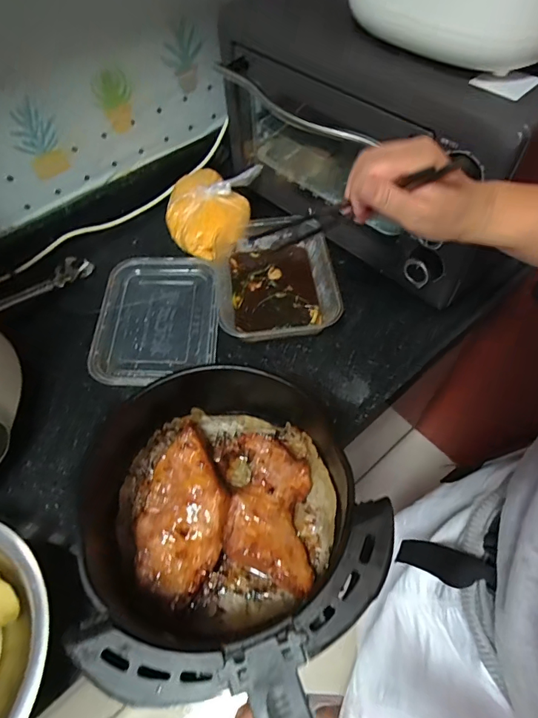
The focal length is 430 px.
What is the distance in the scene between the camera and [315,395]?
528mm

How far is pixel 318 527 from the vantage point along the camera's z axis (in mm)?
426

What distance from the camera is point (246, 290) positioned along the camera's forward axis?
0.61 metres

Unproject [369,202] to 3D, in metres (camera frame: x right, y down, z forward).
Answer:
(0.079, -0.122, 0.337)

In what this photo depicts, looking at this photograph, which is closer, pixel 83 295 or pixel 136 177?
pixel 83 295

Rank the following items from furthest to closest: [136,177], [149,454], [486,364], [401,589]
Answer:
[486,364] > [136,177] > [401,589] > [149,454]

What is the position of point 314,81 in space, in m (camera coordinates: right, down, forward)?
(0.052, -0.318, 0.494)

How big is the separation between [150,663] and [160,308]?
0.42 m

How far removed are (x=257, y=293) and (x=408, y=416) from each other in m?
0.87

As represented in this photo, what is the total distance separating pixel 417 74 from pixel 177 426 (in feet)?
1.43

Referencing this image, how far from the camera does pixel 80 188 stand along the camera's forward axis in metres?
0.67

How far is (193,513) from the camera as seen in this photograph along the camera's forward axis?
1.376 ft

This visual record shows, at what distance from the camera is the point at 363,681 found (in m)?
0.69

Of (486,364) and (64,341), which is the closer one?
(64,341)

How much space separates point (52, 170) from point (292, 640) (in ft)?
2.19

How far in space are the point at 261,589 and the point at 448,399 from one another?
101.6 cm

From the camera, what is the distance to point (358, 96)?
1.509 ft

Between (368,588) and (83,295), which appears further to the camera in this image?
(83,295)

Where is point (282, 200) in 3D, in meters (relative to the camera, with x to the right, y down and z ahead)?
(0.021, -0.250, 0.681)

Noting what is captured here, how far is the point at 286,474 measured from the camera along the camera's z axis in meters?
0.43

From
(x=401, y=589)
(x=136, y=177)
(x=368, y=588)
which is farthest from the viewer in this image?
(x=136, y=177)

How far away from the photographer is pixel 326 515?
1.399ft

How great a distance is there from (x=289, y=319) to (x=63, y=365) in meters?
0.32
